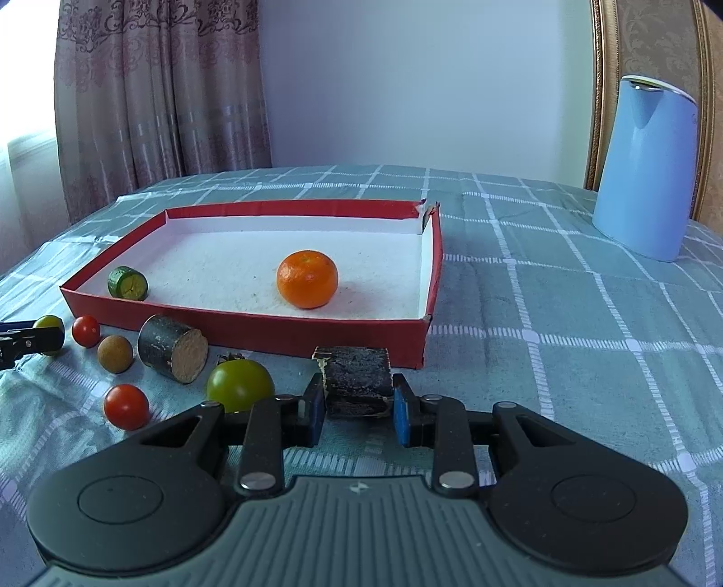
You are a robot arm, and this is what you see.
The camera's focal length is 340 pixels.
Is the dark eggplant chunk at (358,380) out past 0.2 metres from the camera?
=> nope
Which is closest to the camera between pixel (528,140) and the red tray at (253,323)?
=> the red tray at (253,323)
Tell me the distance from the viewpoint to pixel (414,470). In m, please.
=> approx. 0.137 metres
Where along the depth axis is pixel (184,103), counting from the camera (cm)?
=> approx. 88.0 centimetres
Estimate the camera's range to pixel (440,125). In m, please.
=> approx. 0.976 metres
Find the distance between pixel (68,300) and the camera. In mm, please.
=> approx. 222 millimetres
